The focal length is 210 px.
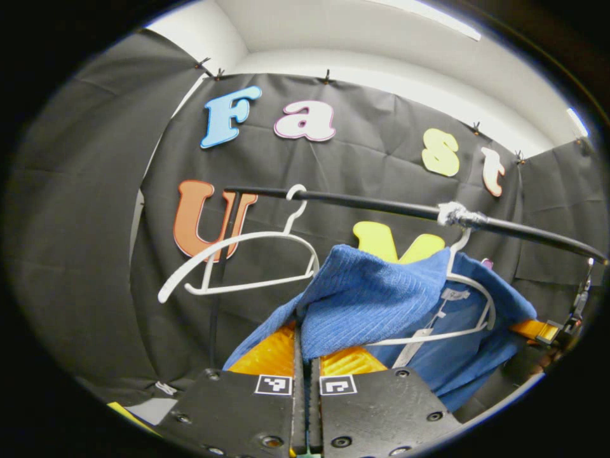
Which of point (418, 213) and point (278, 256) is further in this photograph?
point (278, 256)

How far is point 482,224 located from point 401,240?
0.450 meters

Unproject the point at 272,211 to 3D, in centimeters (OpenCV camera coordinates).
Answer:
(-9.8, -5.9, 59.6)

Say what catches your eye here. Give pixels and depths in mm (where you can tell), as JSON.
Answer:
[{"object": "white hanger", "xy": [468, 299]}, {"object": "black rail", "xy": [373, 204], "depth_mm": 230}, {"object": "blue jacket", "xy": [385, 299], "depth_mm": 110}, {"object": "empty hanger", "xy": [239, 264]}]

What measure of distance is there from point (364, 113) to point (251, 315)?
0.899m

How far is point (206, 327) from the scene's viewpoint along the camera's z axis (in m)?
0.602

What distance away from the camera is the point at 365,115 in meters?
0.624

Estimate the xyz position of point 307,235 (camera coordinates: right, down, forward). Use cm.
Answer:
(0.6, 2.2, 58.8)

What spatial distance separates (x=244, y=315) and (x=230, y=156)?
0.597m

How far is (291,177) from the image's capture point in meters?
0.607

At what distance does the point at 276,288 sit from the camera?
0.583m

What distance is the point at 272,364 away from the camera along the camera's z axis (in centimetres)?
7.7

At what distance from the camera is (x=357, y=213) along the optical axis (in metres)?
0.588

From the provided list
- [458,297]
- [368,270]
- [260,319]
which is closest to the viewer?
[368,270]

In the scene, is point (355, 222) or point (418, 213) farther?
point (355, 222)

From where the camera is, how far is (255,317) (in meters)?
0.578

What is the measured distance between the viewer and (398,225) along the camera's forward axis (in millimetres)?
584

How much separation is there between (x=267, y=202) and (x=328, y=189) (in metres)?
0.191
